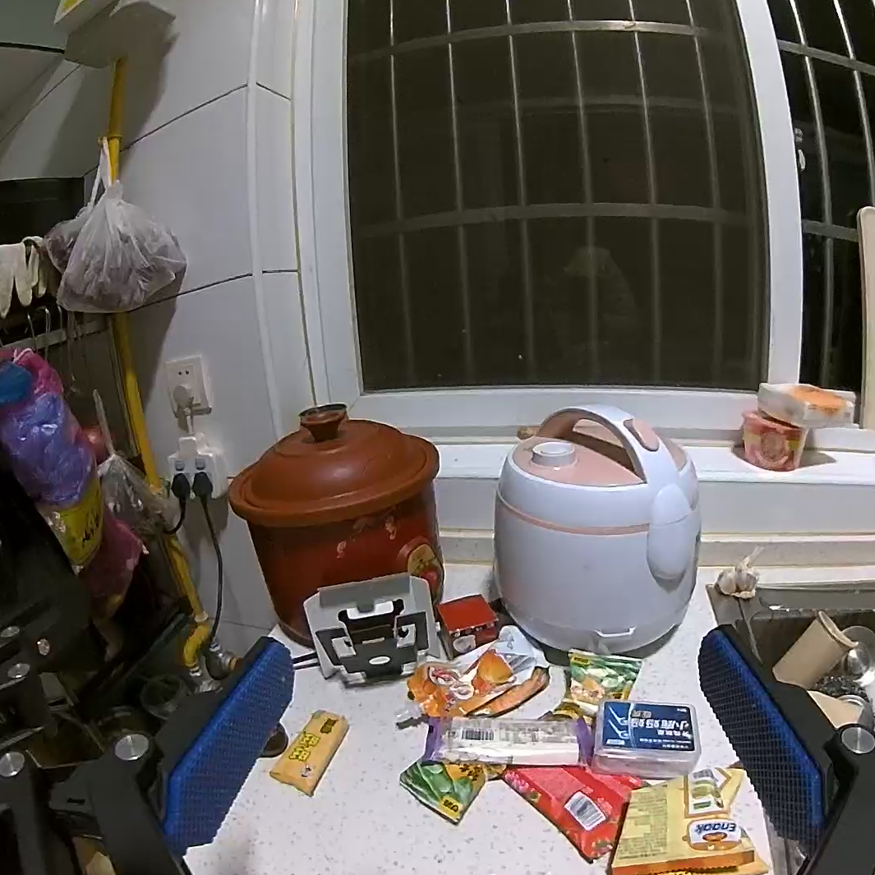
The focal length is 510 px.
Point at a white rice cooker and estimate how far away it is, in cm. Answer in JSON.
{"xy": [595, 527], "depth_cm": 40.8}
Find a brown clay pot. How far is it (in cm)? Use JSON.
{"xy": [340, 519], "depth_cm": 43.7}
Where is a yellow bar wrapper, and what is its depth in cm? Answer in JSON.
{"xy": [309, 741], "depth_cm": 38.5}
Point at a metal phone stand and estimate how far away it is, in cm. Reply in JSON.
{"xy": [373, 634], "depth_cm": 43.1}
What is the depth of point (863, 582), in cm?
55.0
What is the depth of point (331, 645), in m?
0.452
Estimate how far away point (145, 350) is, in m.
0.644
